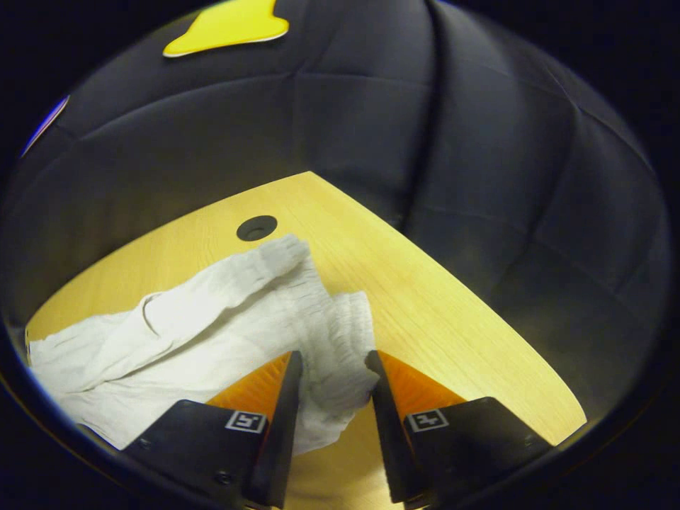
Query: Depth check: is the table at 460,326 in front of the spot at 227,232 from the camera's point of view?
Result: Yes.
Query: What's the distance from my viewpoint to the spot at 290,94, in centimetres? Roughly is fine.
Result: 26 centimetres.
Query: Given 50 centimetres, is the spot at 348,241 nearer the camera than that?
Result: Yes.
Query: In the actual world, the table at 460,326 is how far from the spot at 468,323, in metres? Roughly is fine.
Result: 0.01 metres.
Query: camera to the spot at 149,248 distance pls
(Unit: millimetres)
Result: 303 millimetres.
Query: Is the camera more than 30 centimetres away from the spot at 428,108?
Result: Yes.
